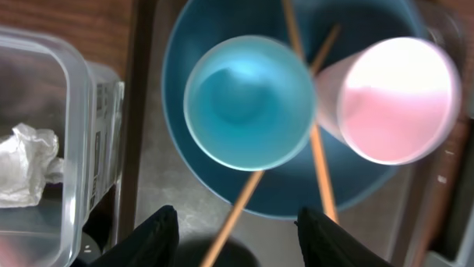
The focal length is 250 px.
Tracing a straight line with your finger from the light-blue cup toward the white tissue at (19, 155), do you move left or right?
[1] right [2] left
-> 2
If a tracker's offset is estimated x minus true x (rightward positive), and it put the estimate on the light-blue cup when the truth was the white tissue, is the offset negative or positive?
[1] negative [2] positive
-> 2
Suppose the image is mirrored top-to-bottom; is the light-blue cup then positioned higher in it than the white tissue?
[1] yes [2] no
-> 2
